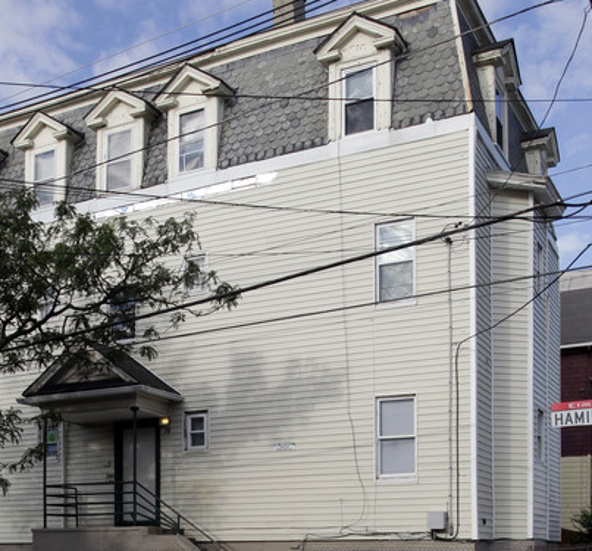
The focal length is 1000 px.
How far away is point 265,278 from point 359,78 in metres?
4.25

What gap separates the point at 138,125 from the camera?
2168 cm

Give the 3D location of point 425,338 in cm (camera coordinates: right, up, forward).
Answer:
(229, -112, 1792)

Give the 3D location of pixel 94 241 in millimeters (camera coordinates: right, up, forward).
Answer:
(-3270, 551, 16075)

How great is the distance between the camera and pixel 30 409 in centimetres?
2184

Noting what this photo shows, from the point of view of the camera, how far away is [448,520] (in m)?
17.0

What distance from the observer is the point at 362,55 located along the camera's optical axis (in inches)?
762

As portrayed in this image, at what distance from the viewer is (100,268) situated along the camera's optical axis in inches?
637

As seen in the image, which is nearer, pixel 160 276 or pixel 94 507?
pixel 160 276

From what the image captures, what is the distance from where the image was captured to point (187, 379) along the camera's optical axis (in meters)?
20.1

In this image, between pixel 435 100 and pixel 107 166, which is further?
pixel 107 166

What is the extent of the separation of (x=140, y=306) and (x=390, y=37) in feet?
23.2

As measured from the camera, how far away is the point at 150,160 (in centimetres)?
2157

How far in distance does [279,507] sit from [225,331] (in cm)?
363

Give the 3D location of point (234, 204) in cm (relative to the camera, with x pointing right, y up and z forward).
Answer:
(-125, 142, 2015)

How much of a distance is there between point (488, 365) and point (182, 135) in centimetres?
800

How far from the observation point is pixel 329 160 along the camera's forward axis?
19.3 metres

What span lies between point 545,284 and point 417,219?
402 centimetres

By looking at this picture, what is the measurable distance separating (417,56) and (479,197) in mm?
2967

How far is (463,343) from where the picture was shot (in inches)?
691

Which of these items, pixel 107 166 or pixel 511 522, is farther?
pixel 107 166
